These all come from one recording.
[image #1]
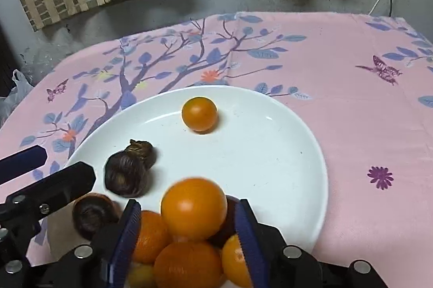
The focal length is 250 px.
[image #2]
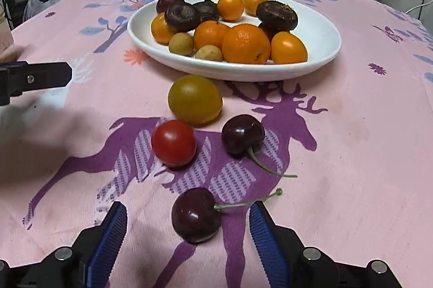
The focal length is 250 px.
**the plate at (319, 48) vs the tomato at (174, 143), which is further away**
The plate

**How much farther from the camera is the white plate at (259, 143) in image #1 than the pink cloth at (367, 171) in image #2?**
86 millimetres

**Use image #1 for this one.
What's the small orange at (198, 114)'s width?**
39 millimetres

